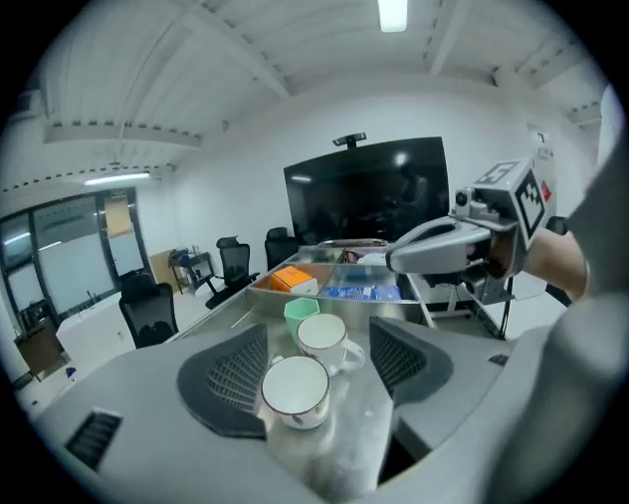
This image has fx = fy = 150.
Give a pixel on any cup, and its distance along the optical axis in meters. Answer in JSON.
Answer:
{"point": [295, 387], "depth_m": 0.13}
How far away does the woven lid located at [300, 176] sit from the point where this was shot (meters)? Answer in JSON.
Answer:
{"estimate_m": null}
Let me know the depth of pixel [234, 189]. [meters] Answer in JSON.
Answer:
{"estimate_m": 1.90}
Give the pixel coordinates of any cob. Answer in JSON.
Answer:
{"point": null}
What's the length of the vector from pixel [325, 285] to pixel [243, 125] (meters)? Answer in JSON.
Answer:
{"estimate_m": 2.42}
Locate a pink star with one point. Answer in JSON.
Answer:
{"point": null}
Do you see a white mug anywhere? Answer in JSON.
Answer:
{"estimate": true}
